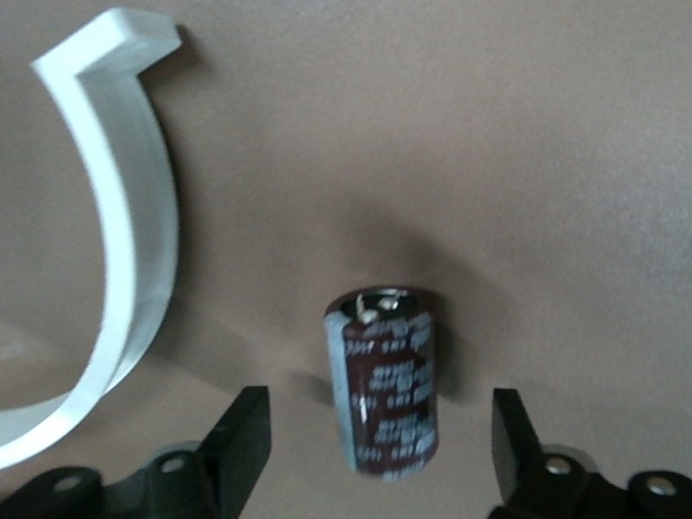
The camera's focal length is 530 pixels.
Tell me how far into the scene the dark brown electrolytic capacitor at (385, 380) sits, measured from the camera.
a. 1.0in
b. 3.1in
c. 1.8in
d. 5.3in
d

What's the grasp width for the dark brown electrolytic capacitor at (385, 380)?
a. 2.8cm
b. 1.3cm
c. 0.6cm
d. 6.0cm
a

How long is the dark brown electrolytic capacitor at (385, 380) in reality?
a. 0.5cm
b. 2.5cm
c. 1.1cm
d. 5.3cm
d

